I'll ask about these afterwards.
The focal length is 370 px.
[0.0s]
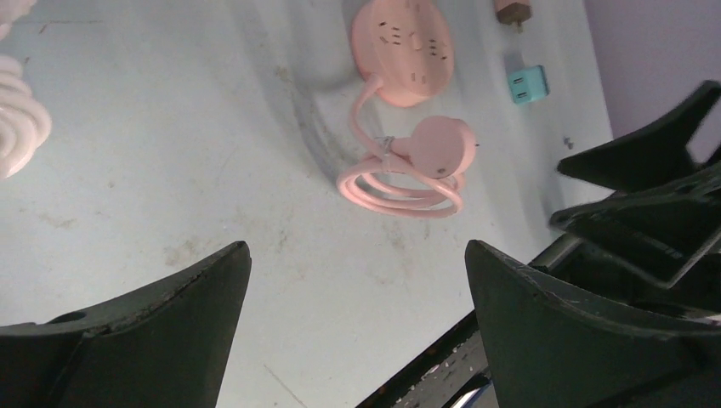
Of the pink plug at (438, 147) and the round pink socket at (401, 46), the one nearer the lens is the pink plug.
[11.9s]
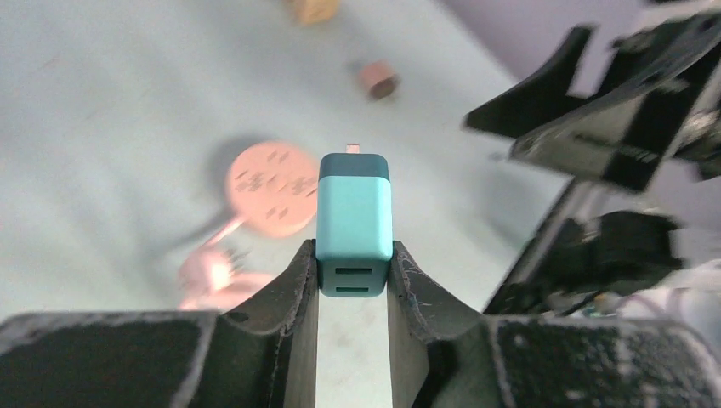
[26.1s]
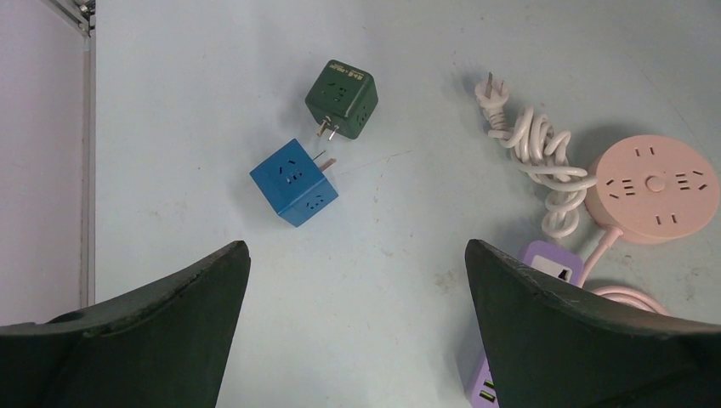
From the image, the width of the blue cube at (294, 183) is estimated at 0.058 m.
